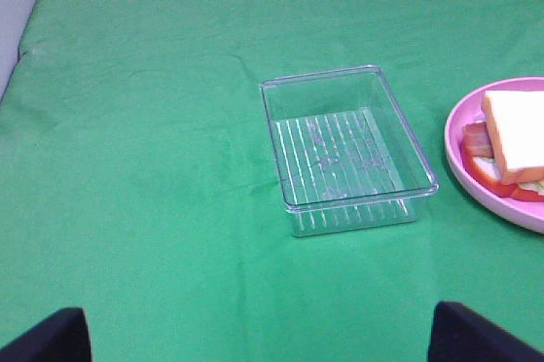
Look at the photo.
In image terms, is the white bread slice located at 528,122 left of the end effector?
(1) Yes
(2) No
2
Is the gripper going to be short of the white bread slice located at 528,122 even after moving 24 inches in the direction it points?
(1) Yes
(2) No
2
